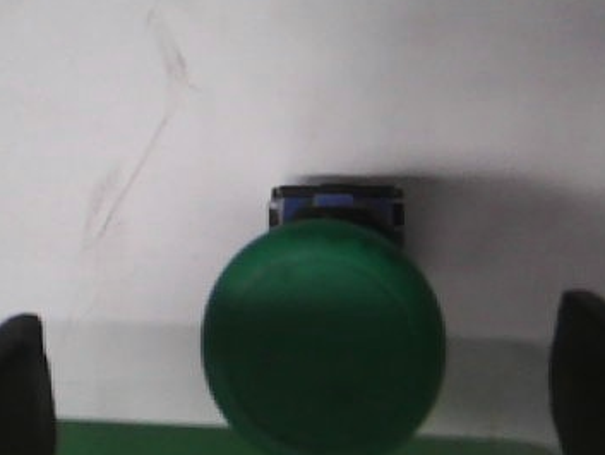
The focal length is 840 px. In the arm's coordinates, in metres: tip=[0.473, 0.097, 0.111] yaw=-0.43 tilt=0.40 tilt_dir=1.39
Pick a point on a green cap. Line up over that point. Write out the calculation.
Green cap: at (326, 339)
Spot straight below the gripper: (324, 343)
Gap right in the image ≈ 0.000 m
Gap up in the image ≈ 0.001 m
Image right, in the arm's axes = (cos(yaw), sin(yaw)) = (cos(-0.43), sin(-0.43)) = (0.909, -0.417)
Image up, in the arm's axes = (-sin(yaw), cos(yaw)) = (0.417, 0.909)
Move = gap right × image right + gap up × image up = 0.000 × (0.909, -0.417) + 0.001 × (0.417, 0.909) = (0.000, 0.001) m
Target = tip + move = (0.473, 0.097) + (0.000, 0.001) = (0.473, 0.098) m
Distance to move = √(0.000² + 0.001²) = 0.001 m
Lined up before the move (within 0.02 m)? 0.001 < 0.02, so yes
